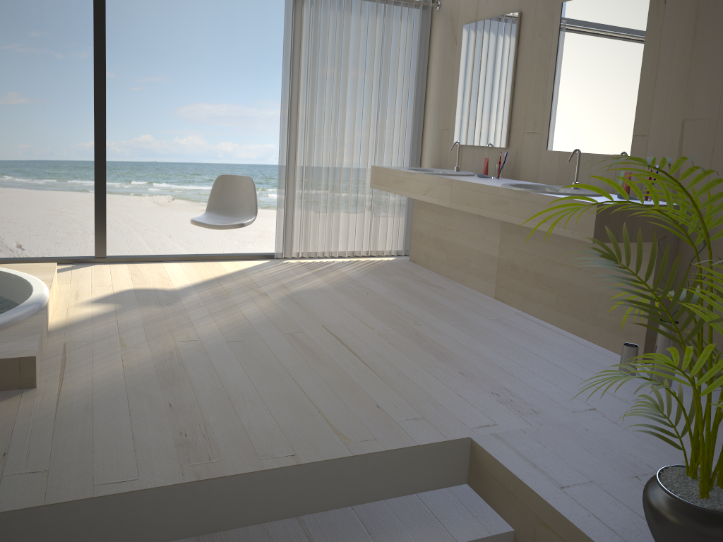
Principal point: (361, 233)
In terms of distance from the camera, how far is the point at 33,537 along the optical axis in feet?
5.35

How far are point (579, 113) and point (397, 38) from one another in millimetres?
1830

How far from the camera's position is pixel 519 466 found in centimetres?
198

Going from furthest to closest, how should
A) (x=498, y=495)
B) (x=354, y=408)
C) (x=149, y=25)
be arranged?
(x=149, y=25) → (x=354, y=408) → (x=498, y=495)

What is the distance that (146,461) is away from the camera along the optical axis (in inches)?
73.9

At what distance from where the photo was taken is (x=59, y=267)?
13.8 feet

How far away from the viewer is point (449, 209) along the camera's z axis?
4589mm

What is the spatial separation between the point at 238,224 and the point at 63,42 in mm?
11243

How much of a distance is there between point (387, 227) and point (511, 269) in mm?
1420

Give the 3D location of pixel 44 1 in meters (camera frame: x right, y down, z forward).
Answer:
(-6.47, -4.75, 12.77)

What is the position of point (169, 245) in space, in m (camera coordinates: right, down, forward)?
(-4.47, 0.27, 14.58)

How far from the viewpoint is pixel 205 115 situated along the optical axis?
14.3 meters

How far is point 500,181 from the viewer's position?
382cm

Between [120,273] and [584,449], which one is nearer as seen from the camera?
[584,449]

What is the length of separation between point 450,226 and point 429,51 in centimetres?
153

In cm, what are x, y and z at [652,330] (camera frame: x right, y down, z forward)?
(139, 46, 298)

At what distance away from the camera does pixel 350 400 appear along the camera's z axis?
7.86 feet

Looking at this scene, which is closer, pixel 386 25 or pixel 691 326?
pixel 691 326

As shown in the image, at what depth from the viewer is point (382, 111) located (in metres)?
4.96

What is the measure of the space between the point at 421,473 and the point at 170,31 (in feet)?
44.6

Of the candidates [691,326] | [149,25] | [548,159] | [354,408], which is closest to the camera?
[354,408]

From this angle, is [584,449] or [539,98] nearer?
[584,449]

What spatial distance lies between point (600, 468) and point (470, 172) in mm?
2686
